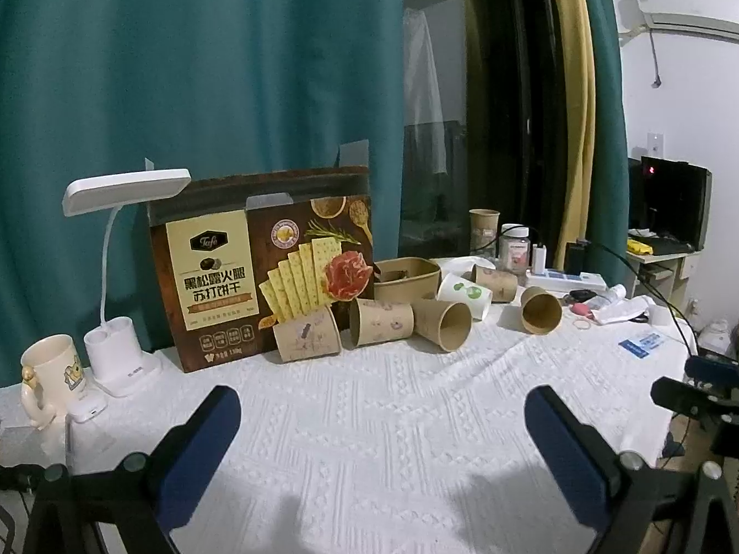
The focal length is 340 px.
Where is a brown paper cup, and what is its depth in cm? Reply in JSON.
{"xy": [444, 313], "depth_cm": 45.9}
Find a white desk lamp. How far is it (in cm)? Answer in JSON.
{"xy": [123, 367], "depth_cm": 37.8}
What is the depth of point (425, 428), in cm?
34.2
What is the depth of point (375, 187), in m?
0.613
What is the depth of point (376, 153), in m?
0.585
